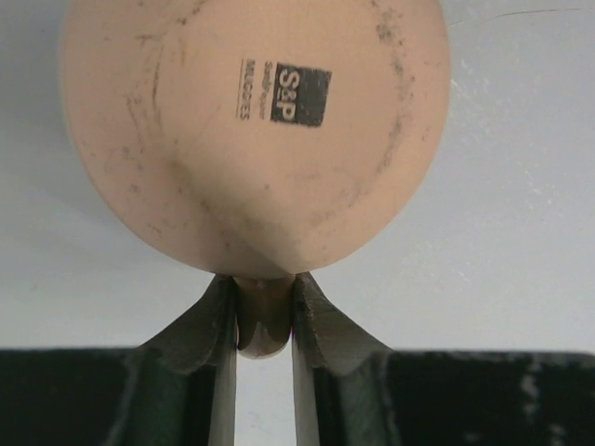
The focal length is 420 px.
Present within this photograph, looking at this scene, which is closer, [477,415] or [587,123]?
[477,415]

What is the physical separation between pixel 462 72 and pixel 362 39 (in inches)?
4.76

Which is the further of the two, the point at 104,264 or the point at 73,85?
the point at 104,264

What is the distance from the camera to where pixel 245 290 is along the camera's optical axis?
0.363 feet

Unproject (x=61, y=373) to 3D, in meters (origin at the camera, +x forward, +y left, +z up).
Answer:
(0.032, 0.019, -0.012)

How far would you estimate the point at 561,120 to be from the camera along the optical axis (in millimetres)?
196

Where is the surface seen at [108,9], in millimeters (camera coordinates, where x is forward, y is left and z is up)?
(70, 33, 37)

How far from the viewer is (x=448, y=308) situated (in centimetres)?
23.5

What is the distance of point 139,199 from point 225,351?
3.5cm

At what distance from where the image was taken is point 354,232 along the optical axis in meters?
0.091

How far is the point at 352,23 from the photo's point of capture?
0.240 ft

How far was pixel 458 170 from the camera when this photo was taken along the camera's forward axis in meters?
0.198

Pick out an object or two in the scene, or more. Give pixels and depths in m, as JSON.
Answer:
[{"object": "beige mug", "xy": [247, 114], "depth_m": 0.076}]

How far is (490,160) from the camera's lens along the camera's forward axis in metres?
0.198

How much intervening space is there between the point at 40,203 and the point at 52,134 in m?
0.031

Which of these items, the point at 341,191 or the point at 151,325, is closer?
the point at 341,191

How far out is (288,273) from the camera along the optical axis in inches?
3.77

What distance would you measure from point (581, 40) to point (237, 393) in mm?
196
